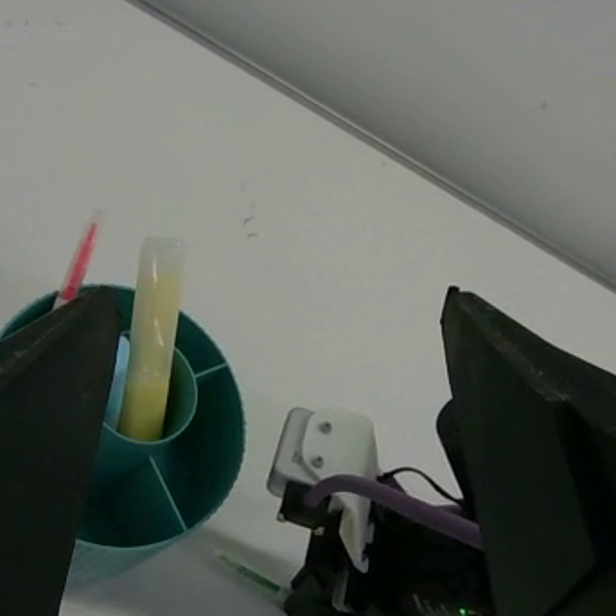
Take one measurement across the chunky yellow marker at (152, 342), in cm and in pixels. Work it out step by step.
Real size ≈ 10.6 cm
Endpoints: (139, 441), (166, 238)
Size in the image = √((166 - 139)² + (441 - 238)²) = 205 px
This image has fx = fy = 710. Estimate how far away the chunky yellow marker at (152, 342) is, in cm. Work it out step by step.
Distance from the camera = focal length · real size / size in the image = 710 · 10.6 / 205 = 36.7 cm
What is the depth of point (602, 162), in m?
0.945
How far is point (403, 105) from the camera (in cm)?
89.6
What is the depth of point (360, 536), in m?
0.349
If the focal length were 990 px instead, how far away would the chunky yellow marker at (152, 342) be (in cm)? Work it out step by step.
Distance from the camera = focal length · real size / size in the image = 990 · 10.6 / 205 = 51.2 cm
